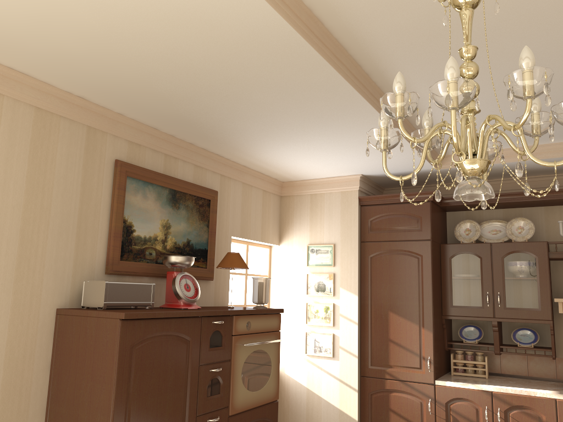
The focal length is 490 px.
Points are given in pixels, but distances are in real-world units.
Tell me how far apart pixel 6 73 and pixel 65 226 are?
81 cm

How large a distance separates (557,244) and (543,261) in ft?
1.18

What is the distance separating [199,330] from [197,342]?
0.06m

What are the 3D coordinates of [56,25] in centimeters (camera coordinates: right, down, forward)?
(-91, -75, 197)

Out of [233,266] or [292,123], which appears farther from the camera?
[233,266]

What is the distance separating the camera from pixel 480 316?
12.9ft

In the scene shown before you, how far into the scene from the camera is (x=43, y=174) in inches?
99.7

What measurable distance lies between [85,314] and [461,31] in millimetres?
2205

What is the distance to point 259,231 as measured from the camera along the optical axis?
430 cm

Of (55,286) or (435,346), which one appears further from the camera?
(435,346)

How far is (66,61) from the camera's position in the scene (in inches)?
89.8

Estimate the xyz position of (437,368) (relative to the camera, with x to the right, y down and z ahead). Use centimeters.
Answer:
(123, 125, 384)

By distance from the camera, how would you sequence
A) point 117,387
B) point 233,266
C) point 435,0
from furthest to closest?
point 233,266
point 117,387
point 435,0

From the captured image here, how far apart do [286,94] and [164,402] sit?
173cm

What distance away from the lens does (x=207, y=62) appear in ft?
7.39

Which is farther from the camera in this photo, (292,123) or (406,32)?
(292,123)

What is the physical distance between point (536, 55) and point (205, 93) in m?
1.64

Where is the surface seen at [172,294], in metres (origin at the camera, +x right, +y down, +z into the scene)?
(-0.66, 0.51, 2.97)

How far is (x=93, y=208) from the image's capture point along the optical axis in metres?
2.79

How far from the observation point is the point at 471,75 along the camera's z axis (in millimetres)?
1277

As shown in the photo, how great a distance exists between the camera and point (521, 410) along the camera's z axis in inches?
135

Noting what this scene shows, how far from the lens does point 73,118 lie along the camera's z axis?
2695 millimetres

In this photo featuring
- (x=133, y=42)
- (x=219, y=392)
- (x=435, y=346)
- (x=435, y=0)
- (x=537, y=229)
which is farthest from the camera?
(x=537, y=229)
